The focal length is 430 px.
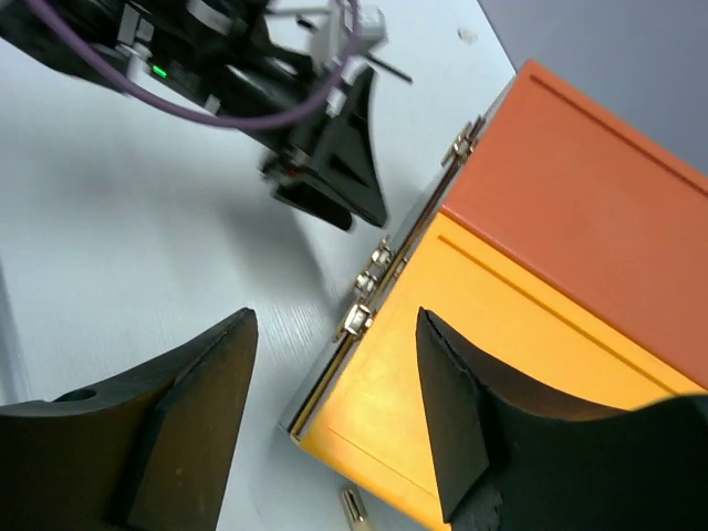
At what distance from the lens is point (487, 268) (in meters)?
0.275

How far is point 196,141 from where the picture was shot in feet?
1.659

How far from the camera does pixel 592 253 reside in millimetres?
296

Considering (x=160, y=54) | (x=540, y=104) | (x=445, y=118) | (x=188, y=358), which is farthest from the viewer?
(x=445, y=118)

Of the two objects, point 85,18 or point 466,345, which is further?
point 85,18

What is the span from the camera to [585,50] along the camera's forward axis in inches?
21.56

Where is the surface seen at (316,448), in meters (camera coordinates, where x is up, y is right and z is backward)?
(-0.092, -0.019, -0.224)

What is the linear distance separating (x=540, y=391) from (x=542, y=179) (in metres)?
0.259

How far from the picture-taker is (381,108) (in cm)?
57.8

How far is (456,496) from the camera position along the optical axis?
0.094 m

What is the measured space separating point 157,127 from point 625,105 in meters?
0.562

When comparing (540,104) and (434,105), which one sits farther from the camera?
(434,105)

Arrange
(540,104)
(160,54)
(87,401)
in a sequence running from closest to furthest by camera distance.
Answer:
(87,401), (160,54), (540,104)

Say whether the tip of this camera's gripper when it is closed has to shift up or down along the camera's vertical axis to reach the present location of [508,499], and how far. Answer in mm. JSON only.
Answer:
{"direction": "down", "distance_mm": 19}

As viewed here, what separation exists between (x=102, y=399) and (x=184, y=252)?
422 mm

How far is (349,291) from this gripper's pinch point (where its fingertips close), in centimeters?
34.5

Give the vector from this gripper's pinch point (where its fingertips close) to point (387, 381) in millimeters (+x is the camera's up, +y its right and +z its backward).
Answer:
(-44, 25, -93)

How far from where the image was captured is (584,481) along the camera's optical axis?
0.050 m

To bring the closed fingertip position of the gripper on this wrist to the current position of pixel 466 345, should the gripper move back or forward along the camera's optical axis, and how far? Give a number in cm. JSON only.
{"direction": "back", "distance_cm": 3.9}

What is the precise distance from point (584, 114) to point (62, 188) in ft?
1.661

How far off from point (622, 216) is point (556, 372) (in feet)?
0.433

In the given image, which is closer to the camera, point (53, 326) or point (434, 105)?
point (53, 326)

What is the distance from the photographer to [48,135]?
0.469 meters

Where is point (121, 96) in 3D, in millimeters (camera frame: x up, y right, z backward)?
(204, -272, -500)

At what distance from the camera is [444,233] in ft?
0.898

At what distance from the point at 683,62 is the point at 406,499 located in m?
0.524

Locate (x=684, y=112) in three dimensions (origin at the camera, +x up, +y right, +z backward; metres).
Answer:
(0.175, 0.361, -0.469)
